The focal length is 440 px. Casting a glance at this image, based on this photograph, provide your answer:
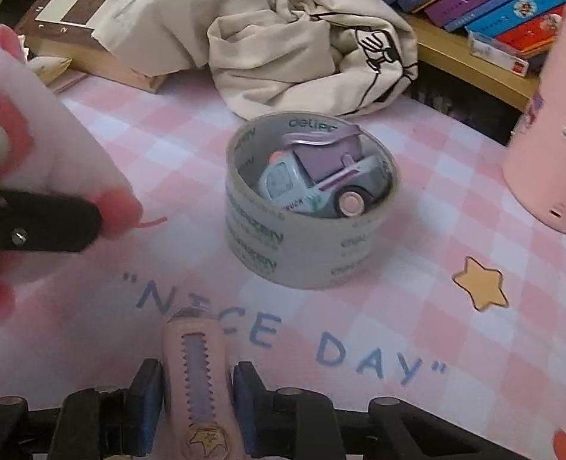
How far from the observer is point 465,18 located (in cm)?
35.7

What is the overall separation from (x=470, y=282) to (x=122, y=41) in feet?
0.798

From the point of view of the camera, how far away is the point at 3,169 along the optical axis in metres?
0.100

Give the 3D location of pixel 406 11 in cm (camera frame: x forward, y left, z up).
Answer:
(38.7, -12.9, 21.2)

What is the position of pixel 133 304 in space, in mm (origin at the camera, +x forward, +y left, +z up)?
(190, 67, -34)

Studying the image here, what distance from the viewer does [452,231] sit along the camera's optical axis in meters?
0.251

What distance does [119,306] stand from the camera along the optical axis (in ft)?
0.618

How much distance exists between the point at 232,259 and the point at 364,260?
0.067 meters

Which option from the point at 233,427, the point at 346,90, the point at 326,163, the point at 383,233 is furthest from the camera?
the point at 346,90

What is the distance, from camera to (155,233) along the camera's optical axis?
22.0cm

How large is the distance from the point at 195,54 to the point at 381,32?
0.132m

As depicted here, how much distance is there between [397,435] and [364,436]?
1.1 centimetres

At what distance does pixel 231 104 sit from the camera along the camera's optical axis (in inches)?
11.75

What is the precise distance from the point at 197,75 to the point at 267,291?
0.675ft

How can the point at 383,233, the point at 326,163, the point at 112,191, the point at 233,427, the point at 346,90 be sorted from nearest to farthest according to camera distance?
the point at 233,427 < the point at 112,191 < the point at 326,163 < the point at 383,233 < the point at 346,90

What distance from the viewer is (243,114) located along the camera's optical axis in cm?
29.3

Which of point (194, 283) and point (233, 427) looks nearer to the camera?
point (233, 427)

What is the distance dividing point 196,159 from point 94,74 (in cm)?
13.8

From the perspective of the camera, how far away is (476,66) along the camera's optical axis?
0.331 meters

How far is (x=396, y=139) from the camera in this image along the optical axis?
30.5 centimetres

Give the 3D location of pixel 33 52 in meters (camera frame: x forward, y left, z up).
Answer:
(0.306, 0.198, 0.154)

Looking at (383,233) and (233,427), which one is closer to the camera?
(233,427)

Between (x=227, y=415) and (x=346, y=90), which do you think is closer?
(x=227, y=415)
